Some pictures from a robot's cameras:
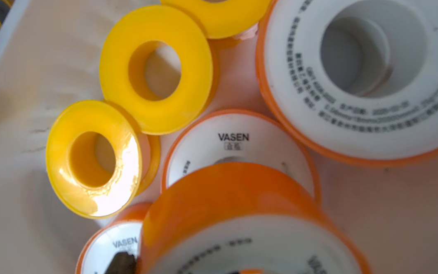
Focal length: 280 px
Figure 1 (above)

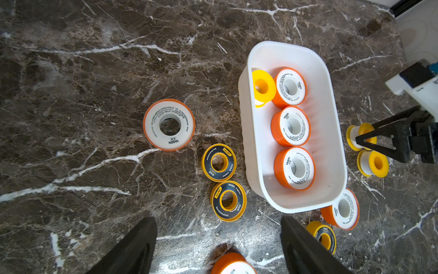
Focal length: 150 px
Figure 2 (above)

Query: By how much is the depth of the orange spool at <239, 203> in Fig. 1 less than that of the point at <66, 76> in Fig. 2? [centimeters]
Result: 14 cm
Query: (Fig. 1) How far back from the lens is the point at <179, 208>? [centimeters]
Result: 8 cm
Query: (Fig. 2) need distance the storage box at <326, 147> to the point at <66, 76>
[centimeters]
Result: 42 cm
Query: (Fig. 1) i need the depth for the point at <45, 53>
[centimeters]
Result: 11 cm
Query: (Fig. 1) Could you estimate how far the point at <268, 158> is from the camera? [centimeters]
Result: 13 cm
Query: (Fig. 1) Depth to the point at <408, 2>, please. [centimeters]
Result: 10 cm
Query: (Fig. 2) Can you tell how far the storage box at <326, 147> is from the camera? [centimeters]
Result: 27 cm
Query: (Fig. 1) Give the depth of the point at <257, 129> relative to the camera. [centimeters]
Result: 13 cm
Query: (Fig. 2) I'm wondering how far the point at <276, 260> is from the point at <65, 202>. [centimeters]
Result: 32 cm
